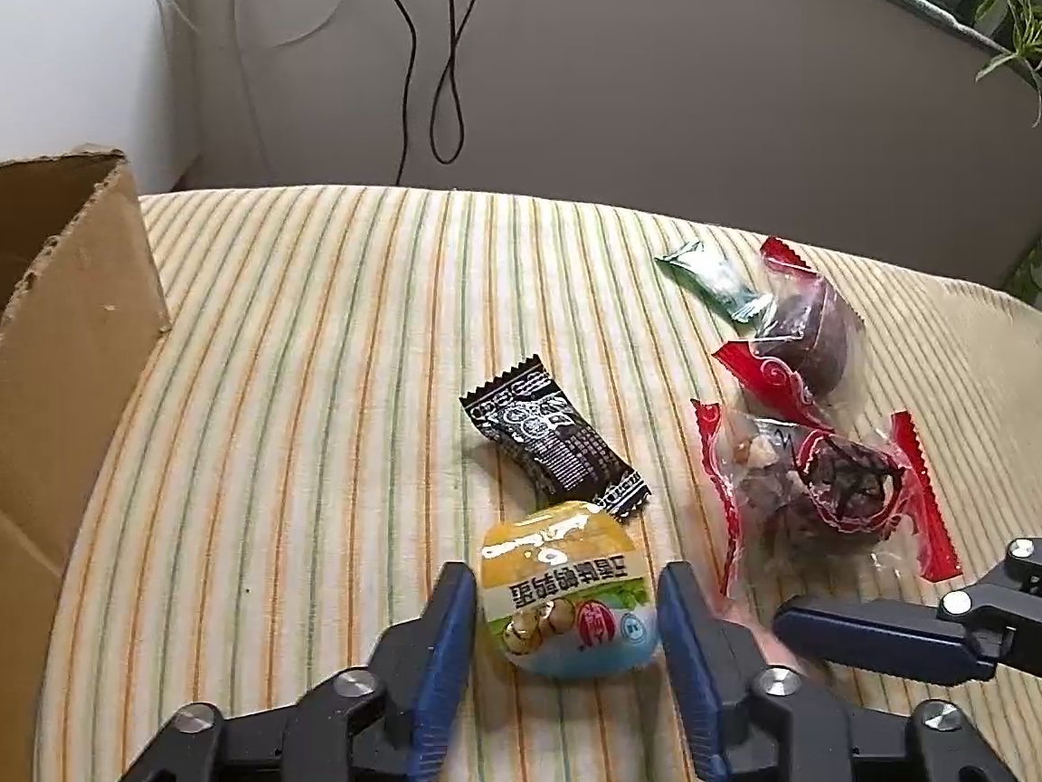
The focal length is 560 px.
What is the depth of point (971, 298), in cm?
28.9
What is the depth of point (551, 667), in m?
0.11
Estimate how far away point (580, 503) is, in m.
0.13
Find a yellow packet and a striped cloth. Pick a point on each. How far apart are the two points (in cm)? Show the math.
Yellow packet: pixel (560, 577), depth ≈ 11.4 cm
Striped cloth: pixel (294, 475), depth ≈ 13.3 cm
Gap across the image ≈ 7.2 cm
Depth gap = 13.3 − 11.4 = 1.9 cm
Total distance = √(gap across the image² + depth gap²) = √(7.2² + 1.9²) = 7.4 cm
